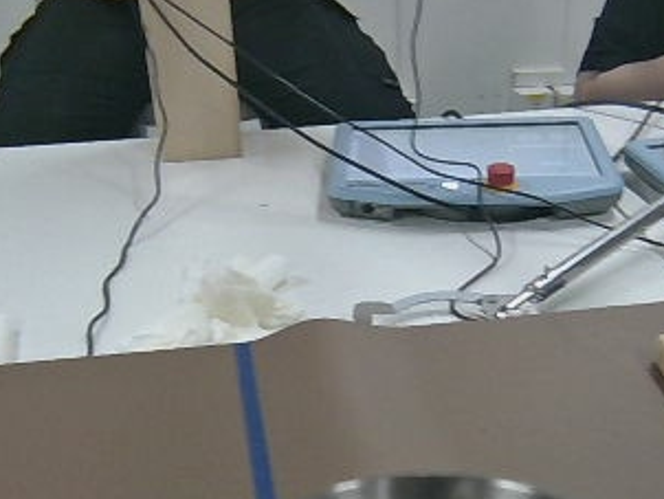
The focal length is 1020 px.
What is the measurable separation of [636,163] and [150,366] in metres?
0.67

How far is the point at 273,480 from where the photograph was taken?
590mm

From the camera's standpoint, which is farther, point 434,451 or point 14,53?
point 14,53

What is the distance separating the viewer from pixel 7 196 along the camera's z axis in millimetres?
1238

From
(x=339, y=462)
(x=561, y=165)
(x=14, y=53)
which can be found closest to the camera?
(x=339, y=462)

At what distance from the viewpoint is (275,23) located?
56.95 inches

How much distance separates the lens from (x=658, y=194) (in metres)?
1.13

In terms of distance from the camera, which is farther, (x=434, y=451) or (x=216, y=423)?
(x=216, y=423)

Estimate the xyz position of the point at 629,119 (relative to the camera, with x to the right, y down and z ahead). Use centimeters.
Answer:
(38.7, -16.7, 134.7)

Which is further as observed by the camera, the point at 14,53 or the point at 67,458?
the point at 14,53

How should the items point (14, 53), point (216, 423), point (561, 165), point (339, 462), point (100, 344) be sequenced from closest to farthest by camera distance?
point (339, 462) → point (216, 423) → point (100, 344) → point (561, 165) → point (14, 53)

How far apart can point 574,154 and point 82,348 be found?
0.62m

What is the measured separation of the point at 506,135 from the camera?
1.24 m

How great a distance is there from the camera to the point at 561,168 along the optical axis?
1.15 metres

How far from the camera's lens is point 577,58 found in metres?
2.42

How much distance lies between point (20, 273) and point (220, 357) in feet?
1.13

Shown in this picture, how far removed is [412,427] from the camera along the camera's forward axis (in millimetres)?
639

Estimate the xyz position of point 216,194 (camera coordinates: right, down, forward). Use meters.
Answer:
(-0.137, -0.065, 1.230)

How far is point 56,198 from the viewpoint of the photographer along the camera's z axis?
1232 millimetres

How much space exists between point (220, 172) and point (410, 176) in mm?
295

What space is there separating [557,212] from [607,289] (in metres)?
0.19

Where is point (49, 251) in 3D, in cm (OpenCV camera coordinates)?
(-29.1, 0.3, 106.1)

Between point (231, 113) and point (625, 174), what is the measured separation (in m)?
0.47
